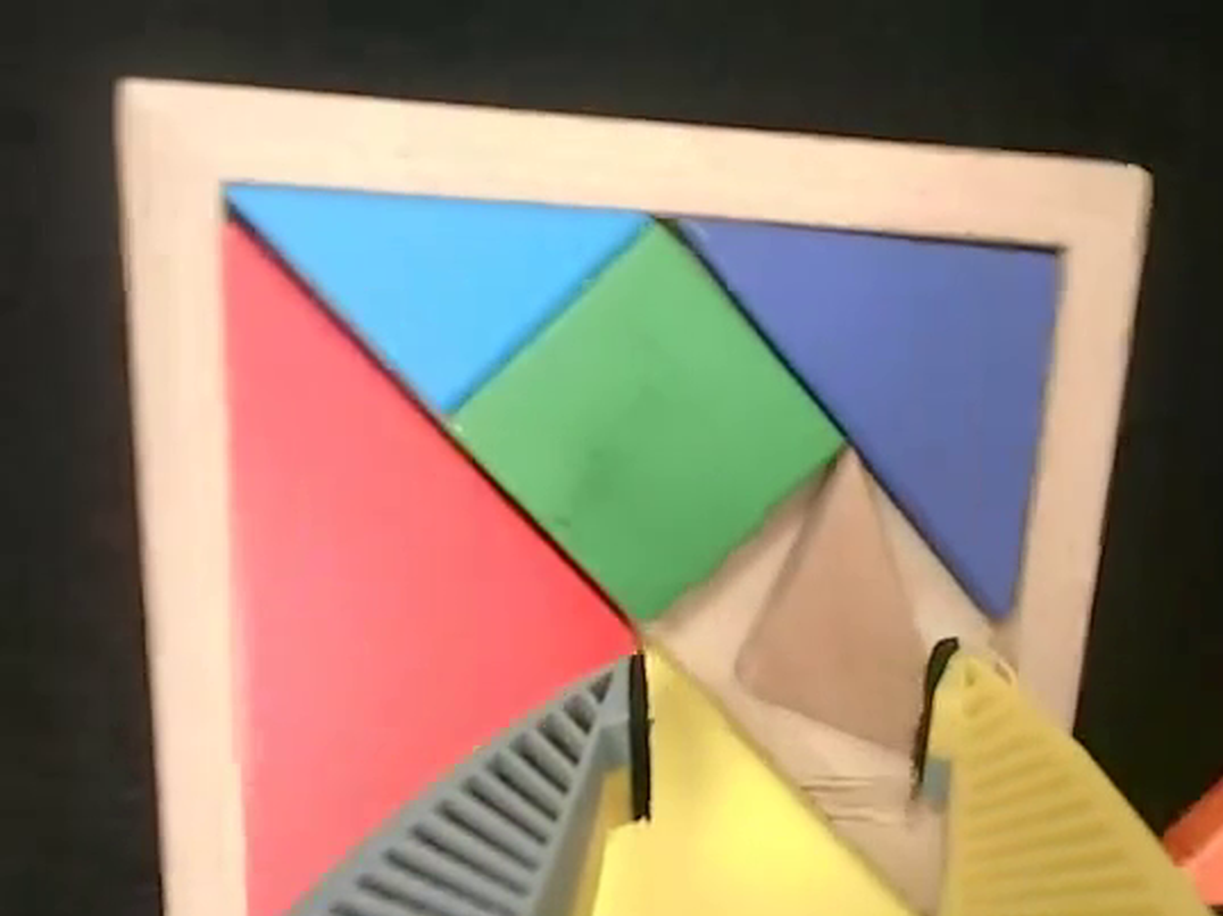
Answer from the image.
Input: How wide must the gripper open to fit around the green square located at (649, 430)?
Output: 3.6 centimeters
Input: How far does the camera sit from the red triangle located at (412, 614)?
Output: 13.4 centimeters
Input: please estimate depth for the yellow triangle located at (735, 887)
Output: 14.6 centimeters
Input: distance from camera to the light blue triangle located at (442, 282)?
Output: 12.6 centimeters
